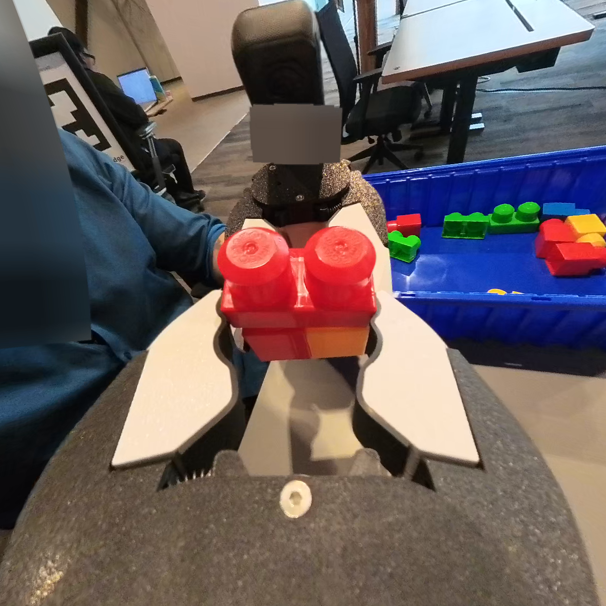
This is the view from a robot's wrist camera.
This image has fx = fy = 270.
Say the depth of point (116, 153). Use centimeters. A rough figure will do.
78
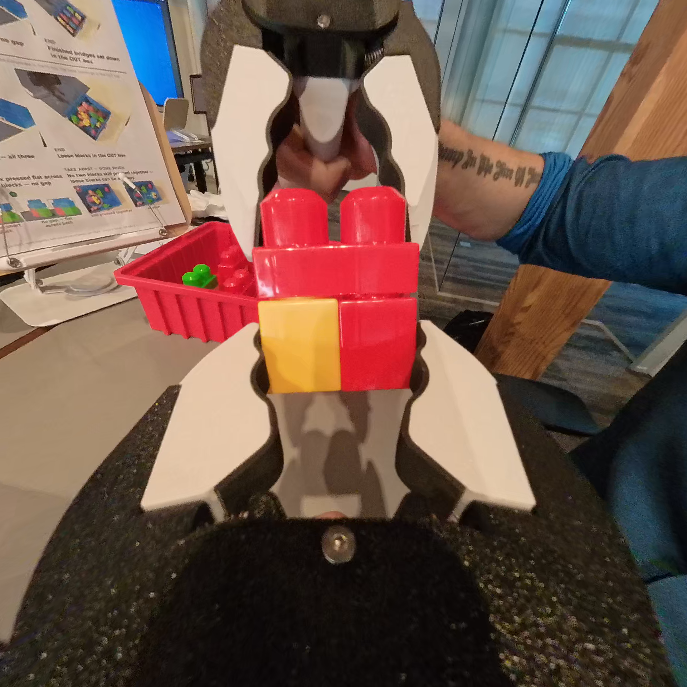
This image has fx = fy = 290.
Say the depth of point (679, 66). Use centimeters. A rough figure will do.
54
